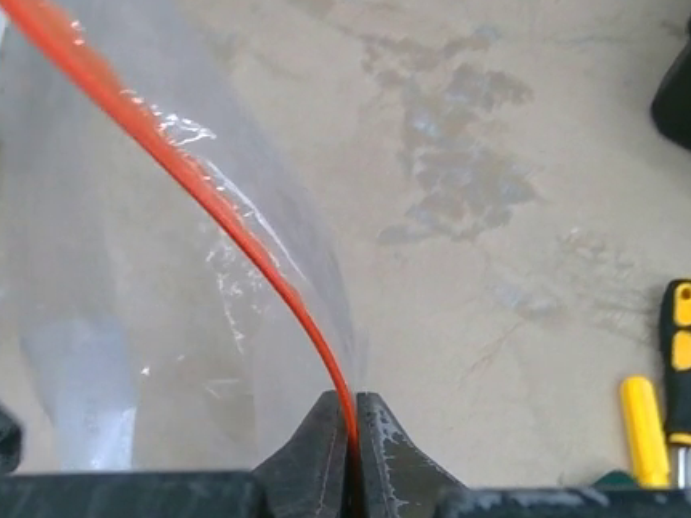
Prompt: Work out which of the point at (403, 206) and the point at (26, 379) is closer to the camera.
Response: the point at (26, 379)

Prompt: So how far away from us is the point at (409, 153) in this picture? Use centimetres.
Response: 47 cm

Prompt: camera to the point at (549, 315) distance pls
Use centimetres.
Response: 43 cm

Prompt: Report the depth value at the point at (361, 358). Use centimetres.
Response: 41 cm

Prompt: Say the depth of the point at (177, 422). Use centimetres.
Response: 38 cm

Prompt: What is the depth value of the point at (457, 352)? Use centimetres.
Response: 42 cm

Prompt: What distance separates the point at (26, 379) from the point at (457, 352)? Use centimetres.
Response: 24 cm

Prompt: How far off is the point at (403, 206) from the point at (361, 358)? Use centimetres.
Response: 11 cm

